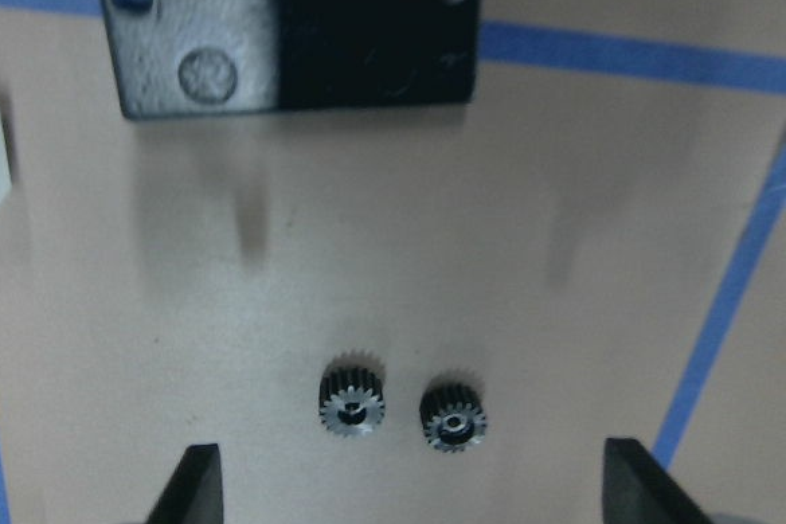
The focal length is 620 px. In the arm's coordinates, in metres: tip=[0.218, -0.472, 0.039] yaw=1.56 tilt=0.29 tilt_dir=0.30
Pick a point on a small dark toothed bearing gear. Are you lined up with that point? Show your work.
Small dark toothed bearing gear: at (453, 415)
Where the gripper would land: (384, 352)
Offset right in the image ≈ 0.022 m
Offset up in the image ≈ -0.024 m
Image right, in the arm's axes = (cos(yaw), sin(yaw)) = (cos(1.56), sin(1.56)) = (0.011, 1.000)
Image up, in the arm's axes = (-sin(yaw), cos(yaw)) = (-1.000, 0.011)
Move = offset right × image right + offset up × image up = 0.022 × (0.011, 1.000) + (-0.024) × (-1.000, 0.011) = (0.024, 0.022) m
New position = tip + move = (0.218, -0.472) + (0.024, 0.022) = (0.242, -0.450) m
Distance to move = √(0.024² + 0.022²) = 0.033 m
Lined up (within 0.02 m)? 0.033 ≥ 0.02, so no
